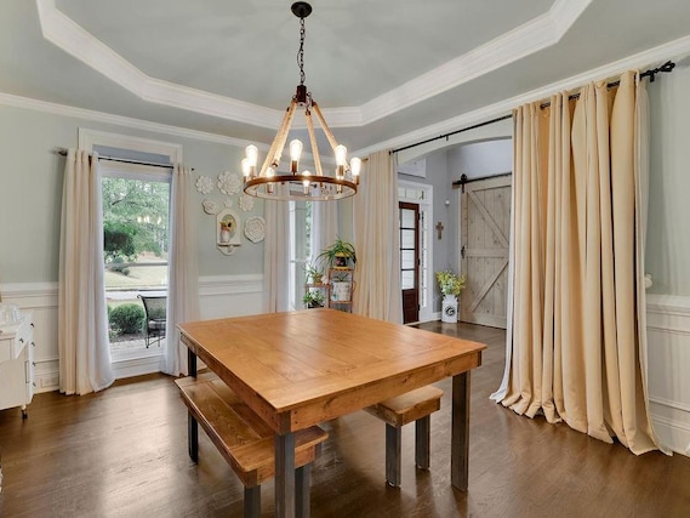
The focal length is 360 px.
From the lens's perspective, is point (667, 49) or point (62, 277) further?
point (62, 277)

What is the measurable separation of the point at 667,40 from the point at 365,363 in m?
2.71

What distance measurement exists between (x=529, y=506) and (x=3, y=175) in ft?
14.3

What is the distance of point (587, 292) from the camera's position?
98.0 inches

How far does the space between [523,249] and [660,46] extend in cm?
150

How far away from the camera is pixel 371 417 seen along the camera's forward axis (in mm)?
2732

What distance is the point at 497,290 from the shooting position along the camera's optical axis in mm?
5814

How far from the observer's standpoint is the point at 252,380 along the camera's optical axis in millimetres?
1367

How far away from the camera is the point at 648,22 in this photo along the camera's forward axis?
209 cm

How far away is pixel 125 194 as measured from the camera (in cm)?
354

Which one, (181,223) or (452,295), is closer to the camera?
(181,223)

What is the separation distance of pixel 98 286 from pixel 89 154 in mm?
1209

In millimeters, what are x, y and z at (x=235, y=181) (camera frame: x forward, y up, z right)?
(4039, 887, -1250)

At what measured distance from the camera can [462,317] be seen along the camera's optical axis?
627 cm

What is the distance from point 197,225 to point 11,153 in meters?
1.58

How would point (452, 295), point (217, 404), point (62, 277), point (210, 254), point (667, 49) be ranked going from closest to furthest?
point (217, 404)
point (667, 49)
point (62, 277)
point (210, 254)
point (452, 295)

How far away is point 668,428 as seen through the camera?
2348 mm

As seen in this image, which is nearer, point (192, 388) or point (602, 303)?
point (192, 388)

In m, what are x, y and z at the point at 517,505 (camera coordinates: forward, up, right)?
(1.80, -1.23, 0.86)

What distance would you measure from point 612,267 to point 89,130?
4390mm

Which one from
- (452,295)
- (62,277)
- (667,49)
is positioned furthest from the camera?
(452,295)

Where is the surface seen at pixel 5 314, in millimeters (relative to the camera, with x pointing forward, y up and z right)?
(2335, -376, -2290)

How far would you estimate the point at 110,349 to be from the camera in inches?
139
